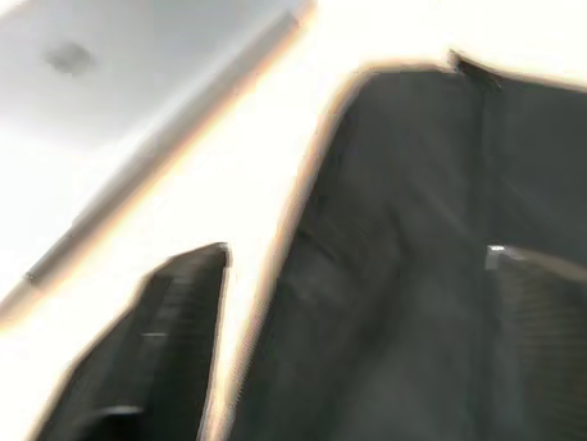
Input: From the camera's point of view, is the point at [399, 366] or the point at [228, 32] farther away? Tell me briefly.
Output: The point at [228, 32] sits farther back.
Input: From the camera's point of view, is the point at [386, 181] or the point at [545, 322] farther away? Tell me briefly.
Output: The point at [386, 181] sits farther back.
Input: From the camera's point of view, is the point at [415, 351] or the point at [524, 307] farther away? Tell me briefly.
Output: The point at [415, 351] sits farther back.
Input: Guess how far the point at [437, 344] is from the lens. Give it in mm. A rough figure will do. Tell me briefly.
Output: 210mm or so.
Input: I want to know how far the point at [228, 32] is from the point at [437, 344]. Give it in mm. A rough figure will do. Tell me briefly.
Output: Approximately 245mm.
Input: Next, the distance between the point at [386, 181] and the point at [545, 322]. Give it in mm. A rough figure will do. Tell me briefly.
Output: That's roughly 180mm.
